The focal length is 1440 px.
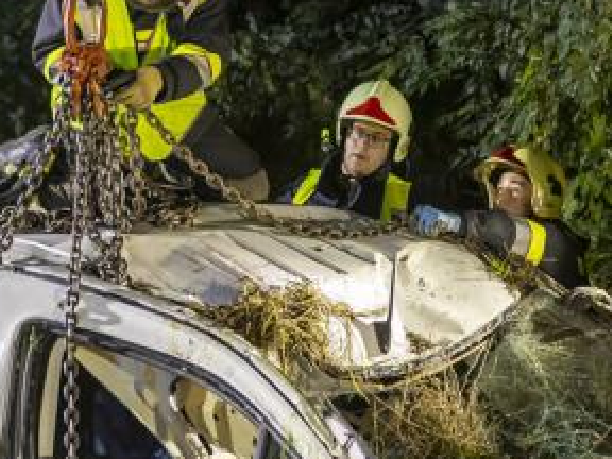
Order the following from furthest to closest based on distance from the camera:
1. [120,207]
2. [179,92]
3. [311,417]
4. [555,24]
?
[555,24] → [179,92] → [120,207] → [311,417]

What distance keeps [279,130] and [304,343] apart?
548 cm

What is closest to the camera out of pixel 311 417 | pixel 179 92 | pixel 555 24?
pixel 311 417

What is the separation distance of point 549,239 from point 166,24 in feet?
5.10

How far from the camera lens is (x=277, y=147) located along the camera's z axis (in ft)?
28.9

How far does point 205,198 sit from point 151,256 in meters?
1.25

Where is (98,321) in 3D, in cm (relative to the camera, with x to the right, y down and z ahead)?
(-45, 20, 320)

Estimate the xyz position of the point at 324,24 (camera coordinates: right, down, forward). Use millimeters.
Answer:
(103, -1185, 8315)

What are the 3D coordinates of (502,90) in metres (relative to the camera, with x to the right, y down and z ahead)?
(0.94, -0.67, 6.86)

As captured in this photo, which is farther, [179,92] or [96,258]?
[179,92]

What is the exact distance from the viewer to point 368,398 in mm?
3424

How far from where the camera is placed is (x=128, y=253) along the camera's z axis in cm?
347

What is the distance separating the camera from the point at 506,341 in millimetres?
3793

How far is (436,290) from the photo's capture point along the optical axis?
378 centimetres

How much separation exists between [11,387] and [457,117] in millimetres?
4112

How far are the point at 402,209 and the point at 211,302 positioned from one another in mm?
2769

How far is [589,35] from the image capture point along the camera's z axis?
17.5ft

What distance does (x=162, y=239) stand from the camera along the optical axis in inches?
141

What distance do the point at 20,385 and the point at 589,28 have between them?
2.84m

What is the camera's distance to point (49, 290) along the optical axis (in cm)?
331

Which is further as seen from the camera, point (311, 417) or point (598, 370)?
point (598, 370)

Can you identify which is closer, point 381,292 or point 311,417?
point 311,417

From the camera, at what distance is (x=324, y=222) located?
13.5 feet
